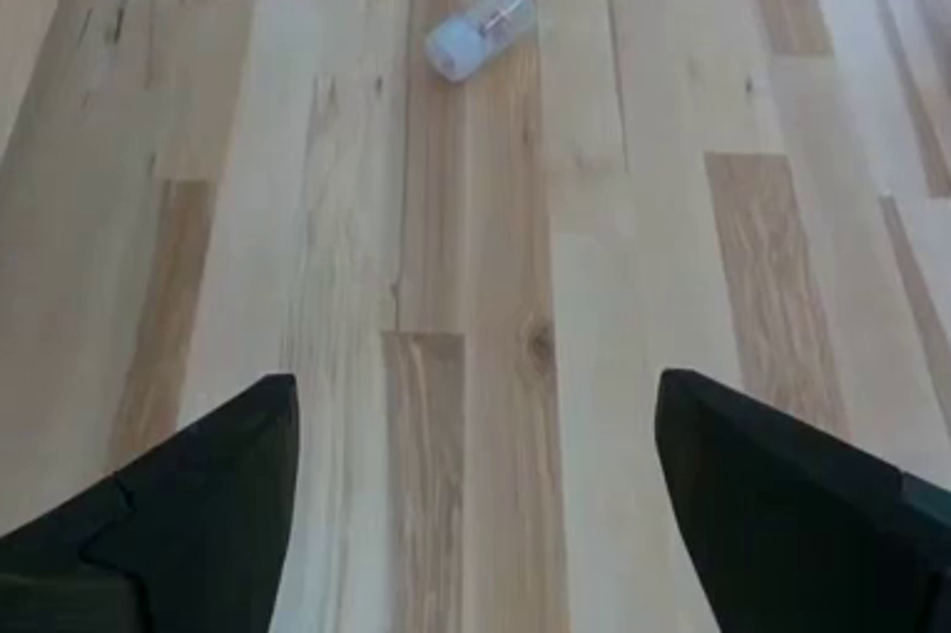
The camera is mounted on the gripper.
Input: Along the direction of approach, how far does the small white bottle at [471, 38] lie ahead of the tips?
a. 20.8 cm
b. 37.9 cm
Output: b
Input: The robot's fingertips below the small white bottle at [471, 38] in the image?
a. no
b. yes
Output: b
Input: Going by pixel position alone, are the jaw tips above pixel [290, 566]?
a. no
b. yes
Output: b
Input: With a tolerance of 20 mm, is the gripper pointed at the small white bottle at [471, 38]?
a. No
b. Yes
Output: a
